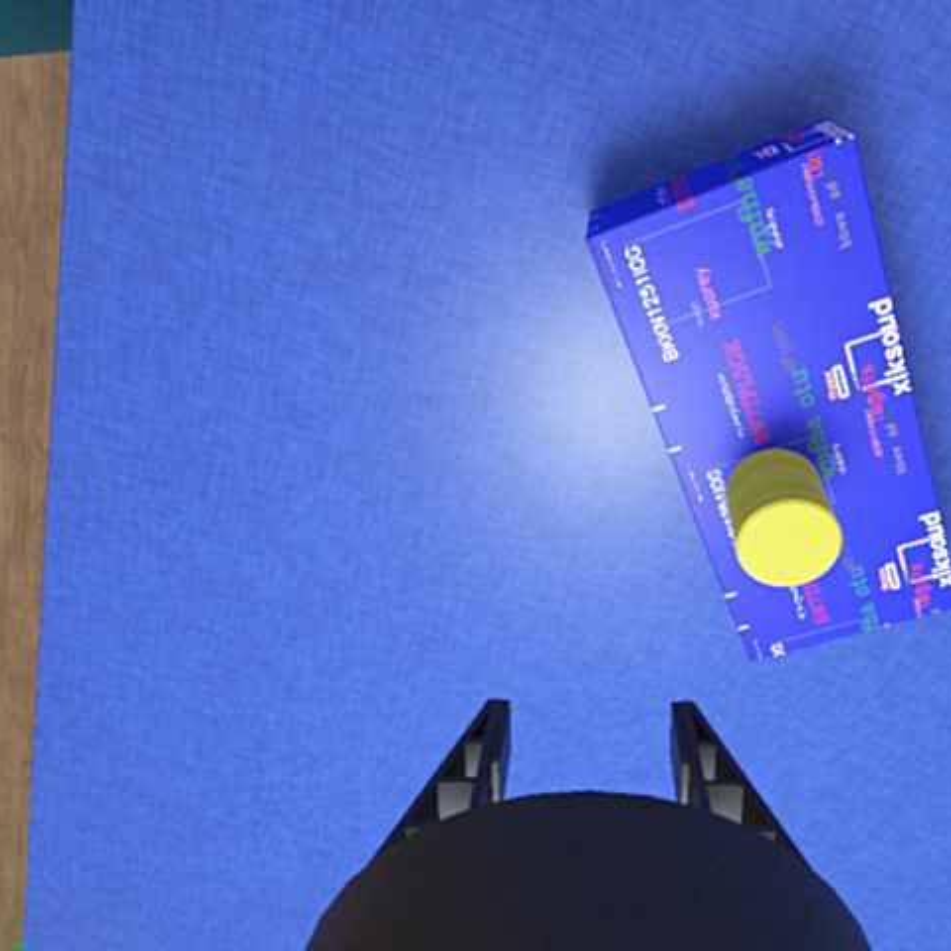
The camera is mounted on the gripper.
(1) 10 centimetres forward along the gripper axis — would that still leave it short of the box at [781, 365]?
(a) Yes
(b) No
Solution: a
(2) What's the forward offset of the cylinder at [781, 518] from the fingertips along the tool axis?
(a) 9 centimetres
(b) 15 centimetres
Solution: b
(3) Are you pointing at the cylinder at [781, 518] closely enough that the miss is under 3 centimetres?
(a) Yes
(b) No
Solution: b
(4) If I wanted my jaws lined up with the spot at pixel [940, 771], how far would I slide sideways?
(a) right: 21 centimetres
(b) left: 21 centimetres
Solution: a
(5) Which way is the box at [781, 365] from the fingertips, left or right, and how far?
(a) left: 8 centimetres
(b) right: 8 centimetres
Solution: b
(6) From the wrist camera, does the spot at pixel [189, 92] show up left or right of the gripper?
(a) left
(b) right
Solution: a
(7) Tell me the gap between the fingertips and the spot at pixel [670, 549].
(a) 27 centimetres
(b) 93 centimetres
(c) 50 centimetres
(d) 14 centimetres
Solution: a
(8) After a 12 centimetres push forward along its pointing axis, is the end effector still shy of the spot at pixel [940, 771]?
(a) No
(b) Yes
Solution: b
